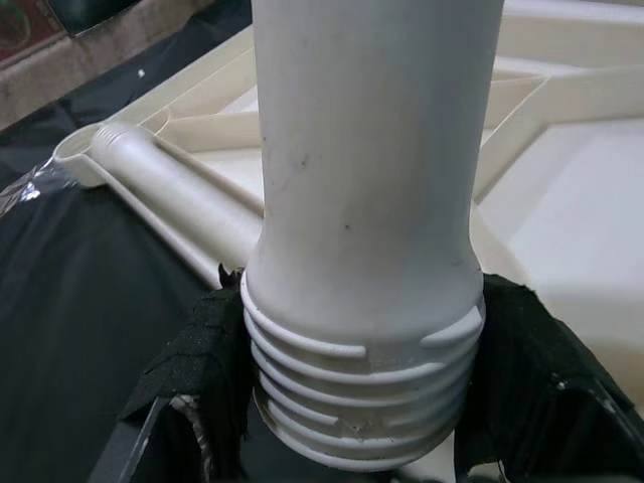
Q: how far away is the spot at (299, 419) from the camera in this shot
[m]
A: 0.072 m
Q: How far from the camera would you say the spot at (303, 393) is? [m]
A: 0.068 m
Q: Compute the norm of the vector from the spot at (299, 419) to the spot at (353, 298). [m]
A: 0.026 m
